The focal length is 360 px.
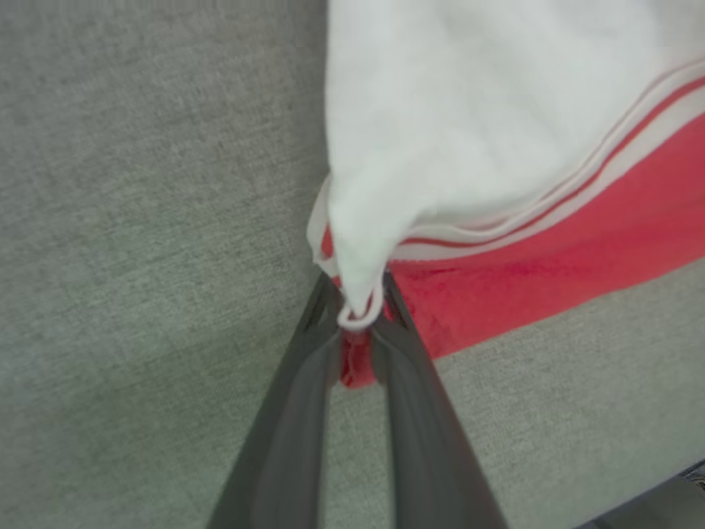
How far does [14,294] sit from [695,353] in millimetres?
220

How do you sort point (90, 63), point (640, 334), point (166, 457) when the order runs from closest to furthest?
point (90, 63) < point (166, 457) < point (640, 334)

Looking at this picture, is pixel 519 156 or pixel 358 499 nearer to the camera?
pixel 519 156

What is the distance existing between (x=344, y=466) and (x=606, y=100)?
0.420ft

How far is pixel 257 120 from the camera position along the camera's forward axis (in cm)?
8.5

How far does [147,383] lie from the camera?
0.315 ft

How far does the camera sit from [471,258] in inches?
3.83

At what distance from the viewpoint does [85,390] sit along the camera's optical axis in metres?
0.09

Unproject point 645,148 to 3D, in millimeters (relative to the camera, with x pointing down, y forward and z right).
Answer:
(-32, 98, 81)

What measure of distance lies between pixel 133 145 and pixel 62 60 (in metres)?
0.02

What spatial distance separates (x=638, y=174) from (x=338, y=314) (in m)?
0.09

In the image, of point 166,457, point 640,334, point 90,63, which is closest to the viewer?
point 90,63

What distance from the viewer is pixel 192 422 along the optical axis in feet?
0.33

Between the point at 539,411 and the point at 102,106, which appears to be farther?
the point at 539,411

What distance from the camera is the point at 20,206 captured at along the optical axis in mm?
80

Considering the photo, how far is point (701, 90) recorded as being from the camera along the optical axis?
3.80 inches

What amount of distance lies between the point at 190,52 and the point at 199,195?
3.3cm

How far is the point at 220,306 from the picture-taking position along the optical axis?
0.309 ft

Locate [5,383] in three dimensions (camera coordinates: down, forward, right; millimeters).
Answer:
(32, 90, -92)

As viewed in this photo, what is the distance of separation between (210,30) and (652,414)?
196mm

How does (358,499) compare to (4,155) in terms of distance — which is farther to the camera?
(358,499)

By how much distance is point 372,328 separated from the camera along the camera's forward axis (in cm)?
8.0

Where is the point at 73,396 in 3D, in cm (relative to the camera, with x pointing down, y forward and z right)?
(3.6, 9.4, -7.5)
